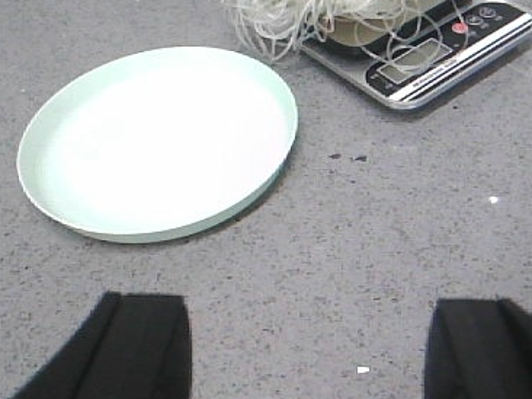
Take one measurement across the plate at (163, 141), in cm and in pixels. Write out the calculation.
Physical span ≈ 18.0 cm
Edge pixels: (21, 180), (296, 111)
Apparent span = √((296 - 21)² + (180 - 111)²) = 284 px
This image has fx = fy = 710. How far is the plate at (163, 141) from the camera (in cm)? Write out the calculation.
Depth = focal length × physical span / apparent span = 710 × 18.0 / 284 = 45.0 cm
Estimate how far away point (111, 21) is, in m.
0.615
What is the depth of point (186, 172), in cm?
46.3
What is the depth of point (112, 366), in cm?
9.3
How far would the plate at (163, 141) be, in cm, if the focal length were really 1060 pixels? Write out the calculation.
Depth = focal length × physical span / apparent span = 1060 × 18.0 / 284 = 67.2 cm
